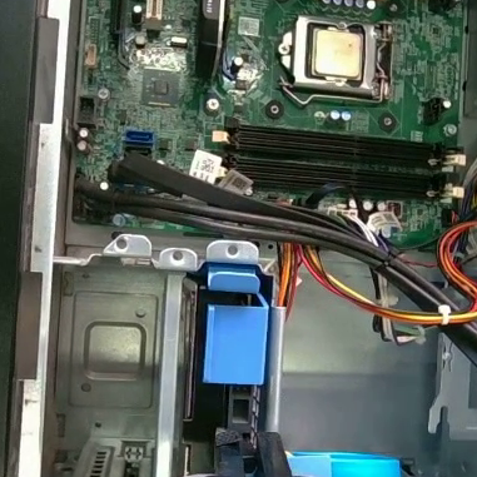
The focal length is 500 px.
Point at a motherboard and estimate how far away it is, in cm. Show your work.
Pixel: (279, 75)
Opposite edges: (77, 91), (460, 98)
Span in pixels = √((460 - 77)² + (98 - 91)²) = 383 px
Actual span ≈ 24.7 cm
Depth = focal length · actual span / span in pixels = 500 · 24.7 / 383 = 32.2 cm
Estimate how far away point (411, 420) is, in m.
0.34
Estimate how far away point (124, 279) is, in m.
0.31
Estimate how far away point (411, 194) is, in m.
0.32
